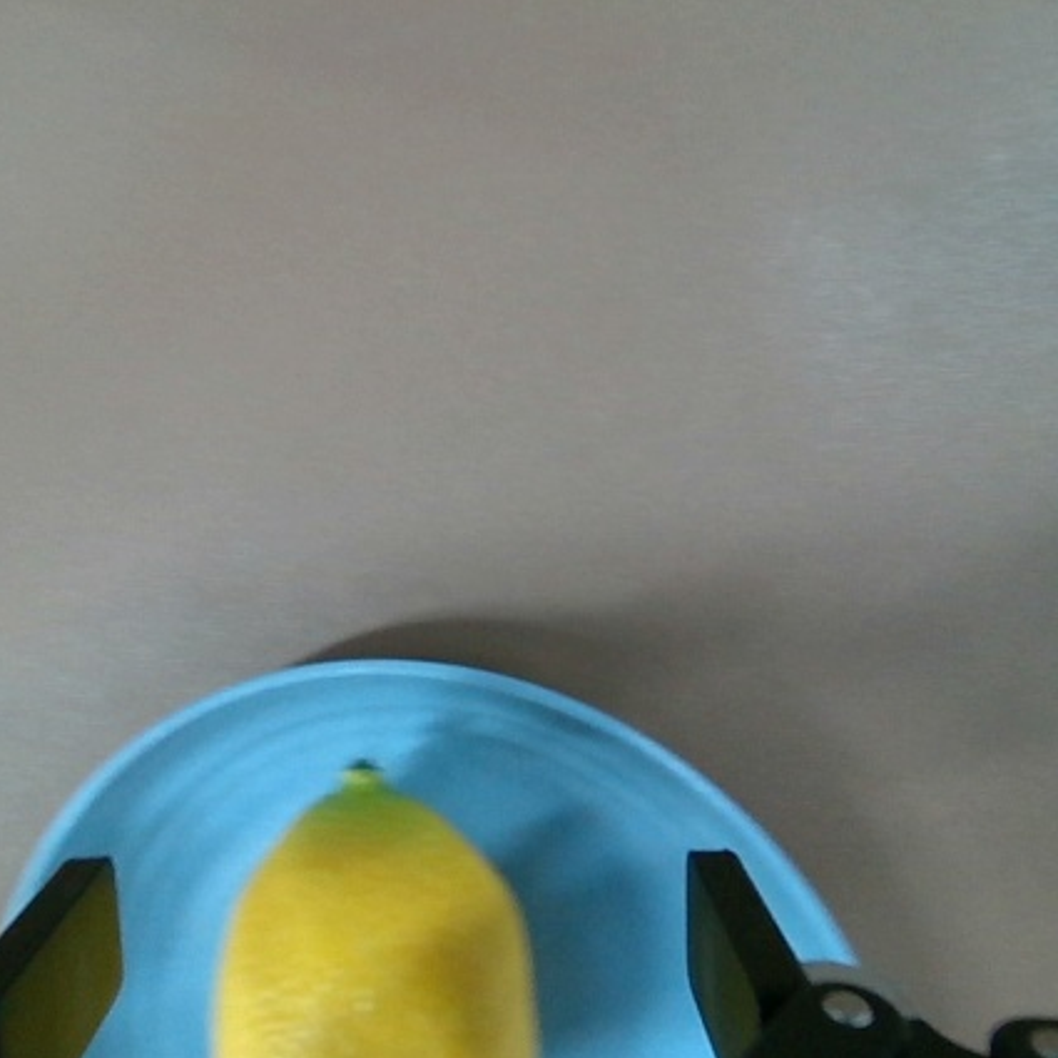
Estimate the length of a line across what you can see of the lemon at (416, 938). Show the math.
Actual span ≈ 5.3 cm
Edge pixels: (227, 938), (526, 938)
Apparent span = 526 - 227 = 299 px
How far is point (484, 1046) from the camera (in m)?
0.159
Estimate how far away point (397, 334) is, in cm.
21.0
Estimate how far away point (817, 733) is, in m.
0.195
